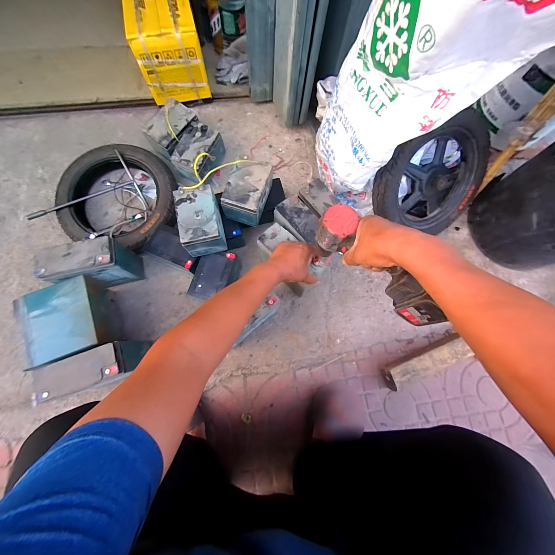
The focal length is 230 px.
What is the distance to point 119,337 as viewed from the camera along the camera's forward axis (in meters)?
0.67

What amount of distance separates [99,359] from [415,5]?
77.9 cm

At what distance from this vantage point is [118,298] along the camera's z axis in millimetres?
694

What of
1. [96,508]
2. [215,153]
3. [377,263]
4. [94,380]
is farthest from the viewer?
[215,153]

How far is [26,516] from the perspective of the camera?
0.486ft

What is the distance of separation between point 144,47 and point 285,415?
3.755ft

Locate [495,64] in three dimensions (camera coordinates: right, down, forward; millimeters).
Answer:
(307, -301, 329)

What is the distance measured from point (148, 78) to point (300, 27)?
0.50 metres

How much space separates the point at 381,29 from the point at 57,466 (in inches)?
24.60

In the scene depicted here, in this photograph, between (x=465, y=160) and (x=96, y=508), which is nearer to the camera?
(x=96, y=508)

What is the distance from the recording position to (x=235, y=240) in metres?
0.74

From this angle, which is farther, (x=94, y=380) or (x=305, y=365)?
(x=305, y=365)

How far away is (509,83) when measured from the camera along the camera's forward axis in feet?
2.29

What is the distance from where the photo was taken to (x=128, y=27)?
672 millimetres

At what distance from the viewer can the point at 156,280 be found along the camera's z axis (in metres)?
0.73

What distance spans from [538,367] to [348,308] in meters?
0.55

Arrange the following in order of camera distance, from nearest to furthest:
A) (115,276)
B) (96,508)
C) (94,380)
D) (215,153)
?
(96,508)
(94,380)
(115,276)
(215,153)

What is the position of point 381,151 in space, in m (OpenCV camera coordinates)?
(0.212, -0.257, 0.477)

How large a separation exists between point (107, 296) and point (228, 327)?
1.687ft

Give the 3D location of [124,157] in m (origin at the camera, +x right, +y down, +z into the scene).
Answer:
(-0.492, -0.385, 0.749)

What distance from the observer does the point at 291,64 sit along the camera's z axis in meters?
0.66

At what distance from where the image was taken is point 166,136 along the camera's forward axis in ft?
2.38

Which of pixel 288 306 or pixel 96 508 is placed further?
pixel 288 306
